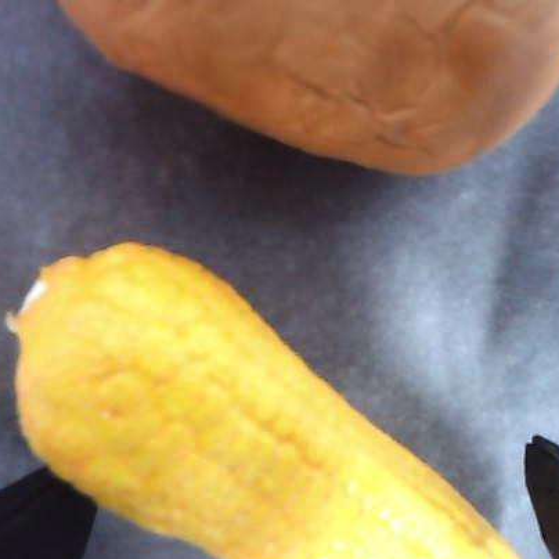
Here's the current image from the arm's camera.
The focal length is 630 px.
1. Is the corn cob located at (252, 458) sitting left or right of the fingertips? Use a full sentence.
In the photo, the corn cob located at (252, 458) is found to the left of the gripper.
